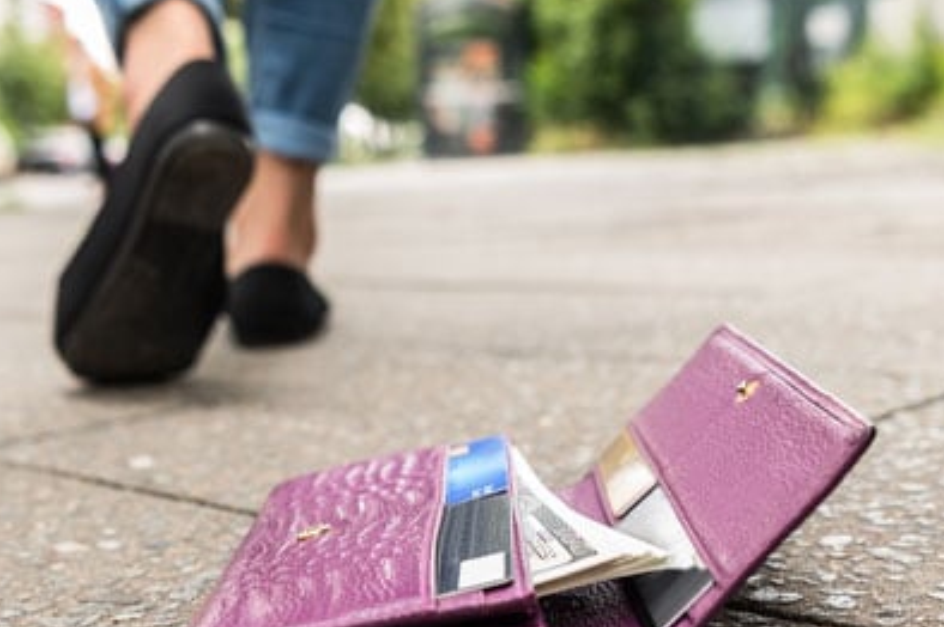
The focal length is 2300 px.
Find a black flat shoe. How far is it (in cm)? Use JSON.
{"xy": [159, 238], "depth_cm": 145.9}
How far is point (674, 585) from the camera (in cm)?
94.2
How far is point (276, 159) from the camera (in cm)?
174.6
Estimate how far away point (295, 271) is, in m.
1.784
